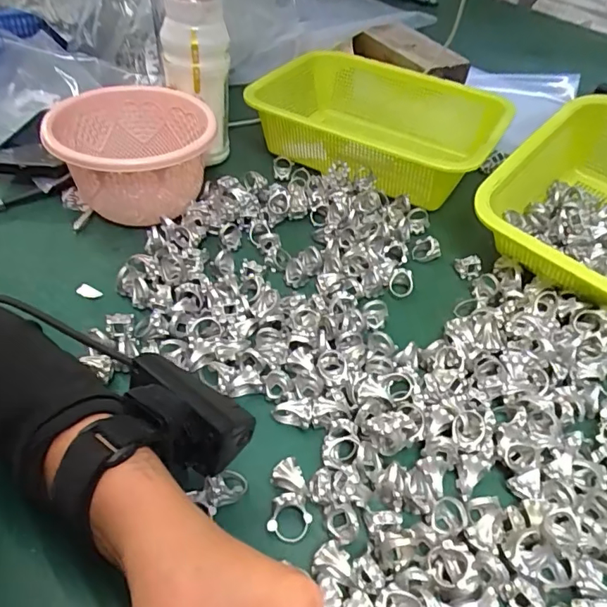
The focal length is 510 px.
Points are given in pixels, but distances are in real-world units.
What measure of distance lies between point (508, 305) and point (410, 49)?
0.529 metres

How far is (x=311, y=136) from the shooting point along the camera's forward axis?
58.2 cm

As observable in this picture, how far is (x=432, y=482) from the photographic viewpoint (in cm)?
31.0

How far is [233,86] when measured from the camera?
731mm

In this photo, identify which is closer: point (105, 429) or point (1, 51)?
point (105, 429)

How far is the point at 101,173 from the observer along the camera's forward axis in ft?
1.354

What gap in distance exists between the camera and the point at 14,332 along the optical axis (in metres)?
0.283

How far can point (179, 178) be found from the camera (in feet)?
1.490

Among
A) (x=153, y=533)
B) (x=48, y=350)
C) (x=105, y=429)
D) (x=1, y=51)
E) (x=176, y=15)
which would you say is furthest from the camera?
(x=1, y=51)

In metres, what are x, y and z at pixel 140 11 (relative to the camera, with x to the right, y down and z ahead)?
(-0.198, -0.354, 0.616)

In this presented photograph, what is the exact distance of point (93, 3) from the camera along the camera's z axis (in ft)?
2.120

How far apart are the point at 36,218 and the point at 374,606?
0.442 metres

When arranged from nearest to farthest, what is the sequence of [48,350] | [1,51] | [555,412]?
[48,350] → [555,412] → [1,51]

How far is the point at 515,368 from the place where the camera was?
374mm

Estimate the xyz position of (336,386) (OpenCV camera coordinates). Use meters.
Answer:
(0.023, 0.058, 0.355)

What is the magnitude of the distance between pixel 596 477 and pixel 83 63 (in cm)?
69.2

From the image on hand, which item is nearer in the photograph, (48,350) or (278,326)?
(48,350)

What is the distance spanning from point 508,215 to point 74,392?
1.273 feet

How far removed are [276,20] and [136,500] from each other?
26.57 inches

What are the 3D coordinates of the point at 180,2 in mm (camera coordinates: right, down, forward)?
(-109, -267, 451)

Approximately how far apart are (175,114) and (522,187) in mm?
345

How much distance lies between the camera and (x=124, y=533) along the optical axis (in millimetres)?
195

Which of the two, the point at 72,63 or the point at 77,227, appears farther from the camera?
the point at 72,63
